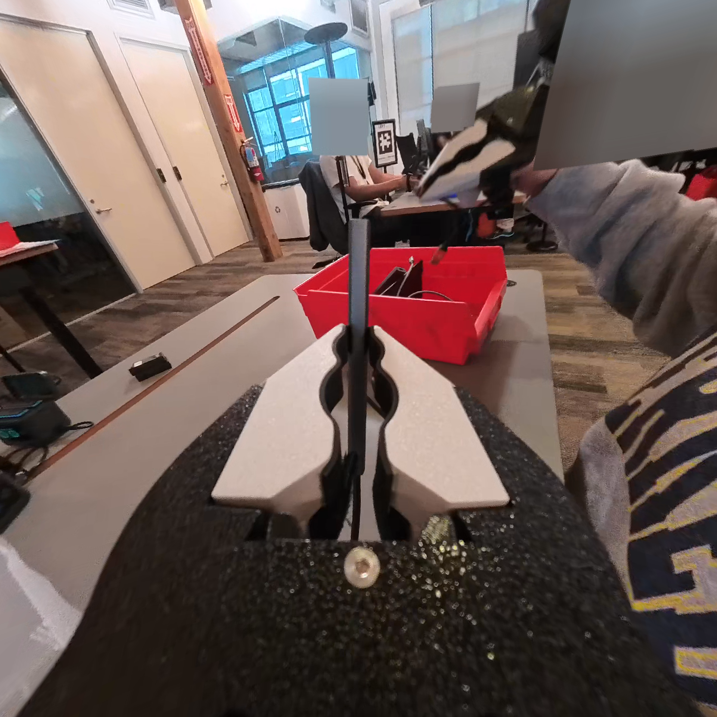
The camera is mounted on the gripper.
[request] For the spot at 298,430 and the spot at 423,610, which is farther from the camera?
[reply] The spot at 298,430.
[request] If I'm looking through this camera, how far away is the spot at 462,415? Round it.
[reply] 8 cm.
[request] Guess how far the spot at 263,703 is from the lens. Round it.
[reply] 4 cm.
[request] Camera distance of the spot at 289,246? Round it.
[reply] 437 cm.
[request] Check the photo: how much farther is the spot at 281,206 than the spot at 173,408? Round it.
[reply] 397 cm.
